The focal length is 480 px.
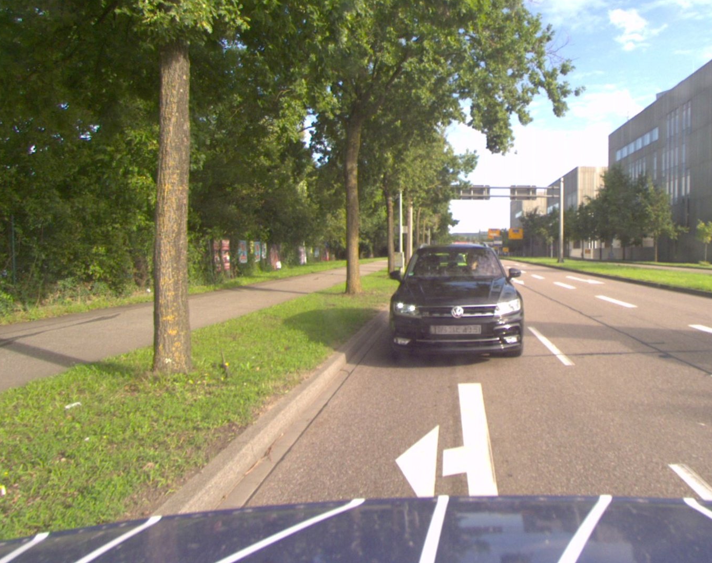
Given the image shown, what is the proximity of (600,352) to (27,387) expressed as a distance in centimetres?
757

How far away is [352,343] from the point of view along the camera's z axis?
8.15m

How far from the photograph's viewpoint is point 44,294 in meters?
10.9

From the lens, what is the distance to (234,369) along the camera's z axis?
6.55 meters

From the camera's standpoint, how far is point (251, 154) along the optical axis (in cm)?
1957

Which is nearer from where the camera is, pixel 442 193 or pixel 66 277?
pixel 66 277

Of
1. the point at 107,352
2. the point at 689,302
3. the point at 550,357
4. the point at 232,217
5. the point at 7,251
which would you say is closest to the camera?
the point at 550,357

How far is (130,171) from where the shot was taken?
41.7 ft

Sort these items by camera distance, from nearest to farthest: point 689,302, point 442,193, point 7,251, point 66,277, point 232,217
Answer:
1. point 7,251
2. point 66,277
3. point 689,302
4. point 232,217
5. point 442,193

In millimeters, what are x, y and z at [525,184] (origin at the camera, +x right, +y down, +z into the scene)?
(14151, -7949, 37468)

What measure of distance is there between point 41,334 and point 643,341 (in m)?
10.3

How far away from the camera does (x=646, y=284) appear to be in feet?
55.4

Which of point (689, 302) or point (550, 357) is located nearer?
point (550, 357)

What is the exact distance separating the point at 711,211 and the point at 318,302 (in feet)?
179

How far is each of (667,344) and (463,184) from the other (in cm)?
2600

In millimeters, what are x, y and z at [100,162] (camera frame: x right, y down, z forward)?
(-5378, -2618, 11564)

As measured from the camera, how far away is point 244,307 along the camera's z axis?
1339 centimetres

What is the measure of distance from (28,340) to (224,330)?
290 centimetres

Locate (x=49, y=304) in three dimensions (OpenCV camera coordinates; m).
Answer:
(-5.94, 0.41, 11.01)

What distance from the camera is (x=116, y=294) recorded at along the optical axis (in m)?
12.6

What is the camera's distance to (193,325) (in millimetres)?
10475

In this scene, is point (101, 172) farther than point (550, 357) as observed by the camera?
Yes

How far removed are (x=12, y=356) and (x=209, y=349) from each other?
2.48 metres
